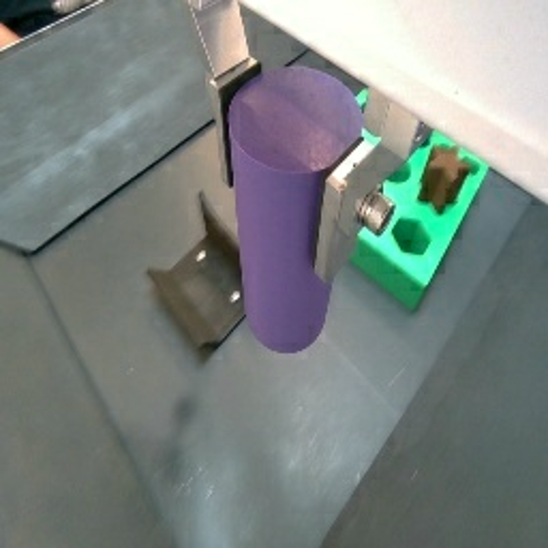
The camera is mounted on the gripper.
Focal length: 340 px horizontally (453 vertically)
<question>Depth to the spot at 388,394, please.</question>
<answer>Maybe 408 millimetres.</answer>
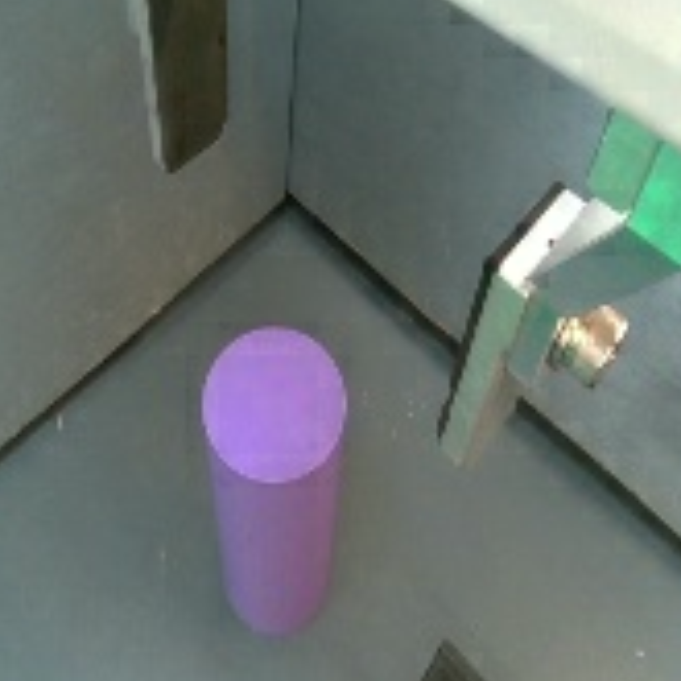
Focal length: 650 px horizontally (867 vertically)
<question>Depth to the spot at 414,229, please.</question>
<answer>Maybe 377 millimetres.</answer>
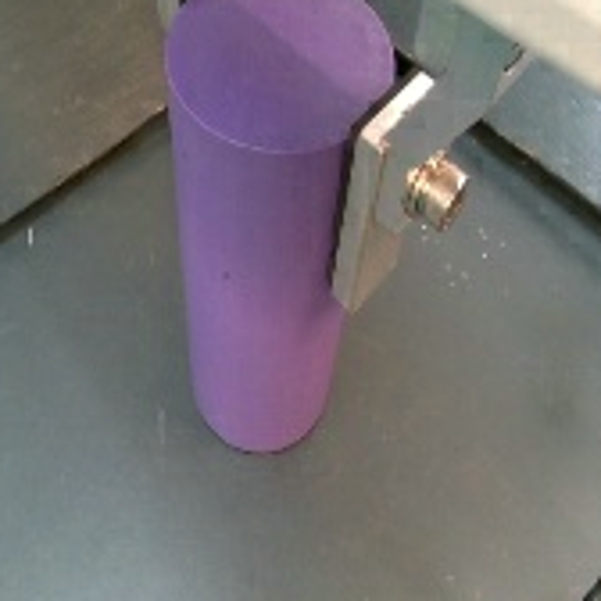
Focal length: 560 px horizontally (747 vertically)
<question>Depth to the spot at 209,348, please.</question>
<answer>Maybe 171 millimetres.</answer>
